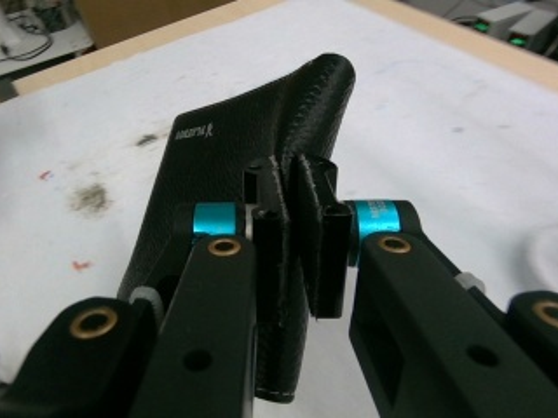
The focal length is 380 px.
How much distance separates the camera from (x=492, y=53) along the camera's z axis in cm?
38.2

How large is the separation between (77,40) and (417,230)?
1.841 metres

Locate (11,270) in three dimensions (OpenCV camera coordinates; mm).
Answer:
(-162, 38, 219)

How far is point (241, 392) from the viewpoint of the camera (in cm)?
4.6

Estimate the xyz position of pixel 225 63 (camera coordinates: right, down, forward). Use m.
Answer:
(-0.052, -0.141, 0.363)

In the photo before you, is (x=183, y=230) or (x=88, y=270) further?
(x=88, y=270)

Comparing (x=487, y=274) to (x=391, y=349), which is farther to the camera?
(x=487, y=274)

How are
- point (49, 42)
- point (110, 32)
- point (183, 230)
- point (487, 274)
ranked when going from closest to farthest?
point (183, 230) → point (487, 274) → point (110, 32) → point (49, 42)

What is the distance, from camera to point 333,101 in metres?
0.136

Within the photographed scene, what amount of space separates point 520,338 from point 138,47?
1.545ft

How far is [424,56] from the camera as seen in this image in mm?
350

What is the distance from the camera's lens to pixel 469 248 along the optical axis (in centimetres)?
21.6

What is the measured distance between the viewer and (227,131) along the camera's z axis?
16.1cm

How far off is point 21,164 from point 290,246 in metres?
0.275

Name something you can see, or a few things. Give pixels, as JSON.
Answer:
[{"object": "wallet", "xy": [236, 175]}]

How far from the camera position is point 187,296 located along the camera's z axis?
2.43 inches

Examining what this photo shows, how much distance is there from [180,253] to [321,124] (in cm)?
6.9

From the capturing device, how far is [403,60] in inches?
13.71
